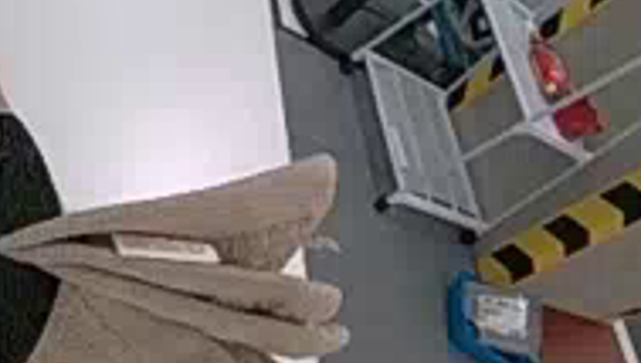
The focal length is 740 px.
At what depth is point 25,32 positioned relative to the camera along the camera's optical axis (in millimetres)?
431

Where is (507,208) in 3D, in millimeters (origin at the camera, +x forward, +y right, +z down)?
(2247, 565, 86)

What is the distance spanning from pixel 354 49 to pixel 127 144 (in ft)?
6.570

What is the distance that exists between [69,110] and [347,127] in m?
1.792

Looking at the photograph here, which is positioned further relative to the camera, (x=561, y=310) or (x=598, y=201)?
(x=561, y=310)

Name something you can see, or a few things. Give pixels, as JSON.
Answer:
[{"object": "small whitish tag", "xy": [164, 249]}]

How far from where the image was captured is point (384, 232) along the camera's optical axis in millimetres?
2048

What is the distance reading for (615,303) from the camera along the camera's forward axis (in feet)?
8.408

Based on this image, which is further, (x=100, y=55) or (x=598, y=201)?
(x=598, y=201)

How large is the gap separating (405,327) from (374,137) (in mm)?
623

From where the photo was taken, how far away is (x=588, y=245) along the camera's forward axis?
6.856 feet

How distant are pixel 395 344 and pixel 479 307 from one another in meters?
0.330

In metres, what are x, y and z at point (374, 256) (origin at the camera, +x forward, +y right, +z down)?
(1.956, 0.143, 0.201)

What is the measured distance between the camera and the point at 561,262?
85.77 inches

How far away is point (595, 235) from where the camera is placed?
207.0 cm

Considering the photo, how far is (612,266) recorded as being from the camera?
227.4cm

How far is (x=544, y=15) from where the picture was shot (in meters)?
2.387

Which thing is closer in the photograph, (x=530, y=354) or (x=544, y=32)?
(x=530, y=354)
